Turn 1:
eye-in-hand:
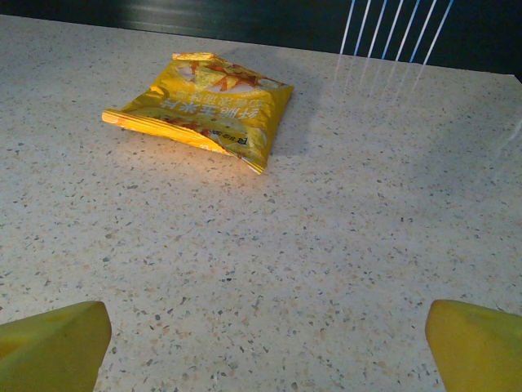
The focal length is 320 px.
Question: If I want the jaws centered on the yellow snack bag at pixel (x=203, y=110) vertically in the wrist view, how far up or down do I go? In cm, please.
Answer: up by 1.8 centimeters

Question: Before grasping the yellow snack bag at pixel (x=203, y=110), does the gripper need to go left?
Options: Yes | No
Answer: Yes

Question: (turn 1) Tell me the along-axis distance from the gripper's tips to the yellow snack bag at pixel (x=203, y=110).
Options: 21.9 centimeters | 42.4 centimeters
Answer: 21.9 centimeters

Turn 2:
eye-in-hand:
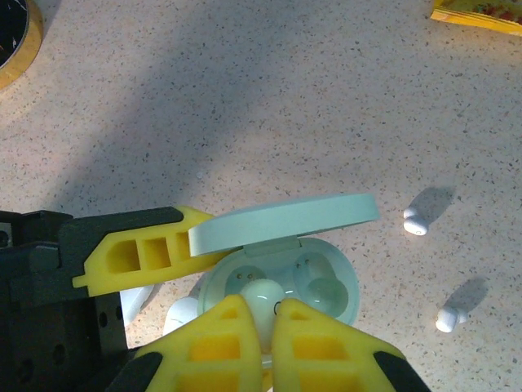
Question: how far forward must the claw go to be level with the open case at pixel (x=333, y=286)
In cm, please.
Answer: 2.1 centimeters

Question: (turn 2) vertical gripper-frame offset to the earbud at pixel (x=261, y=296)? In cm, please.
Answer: up by 0.9 centimeters

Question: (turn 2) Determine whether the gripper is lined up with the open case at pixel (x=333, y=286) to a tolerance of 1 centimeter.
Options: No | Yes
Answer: No

